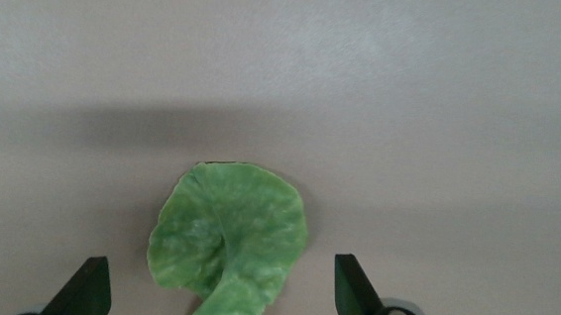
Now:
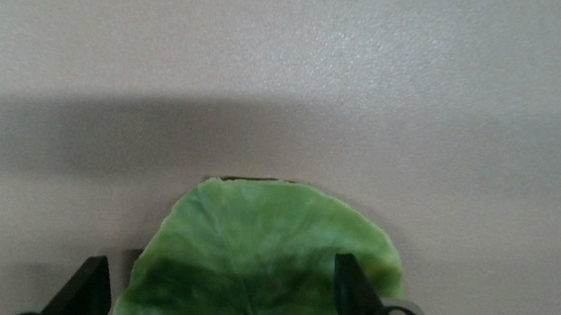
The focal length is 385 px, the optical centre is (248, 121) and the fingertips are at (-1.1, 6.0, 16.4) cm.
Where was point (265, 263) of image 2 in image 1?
[231, 208]
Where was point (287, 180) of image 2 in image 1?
[241, 162]
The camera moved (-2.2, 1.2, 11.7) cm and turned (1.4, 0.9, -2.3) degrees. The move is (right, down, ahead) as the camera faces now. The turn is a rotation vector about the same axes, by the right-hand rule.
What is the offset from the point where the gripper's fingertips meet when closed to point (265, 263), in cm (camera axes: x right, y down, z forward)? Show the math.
In image 1: (231, 208)
Lens distortion: small
With the camera's turn undone = (231, 208) rotated by (-1.4, -0.9, 2.3) degrees = (221, 217)
Disparity in y = 217 − 263 = -46 px
Pixels from centre = 217 − 121 = 96 px
Depth = (focal length × move down − pixels from centre × move ahead) / disparity = (385 × 1.2 − 96 × 11.7) / (-46) = (462 − 1123.2) / (-46) = -661.2 / (-46) = 14.4 cm
Right of the camera = (x − centre x) × depth / focal length = (265 − 248) × 14.4 / 385 = 0.6 cm
Down from the camera = (y − centre y) × depth / focal length = (263 − 121) × 14.4 / 385 = 5.3 cm
From the fingertips = (right, down, depth) − fingertips = (0.6, 5.3, 14.4) − (-1.1, 6.0, 16.4) = (1.7, -0.7, -2.0) cm
Between the fingers? yes
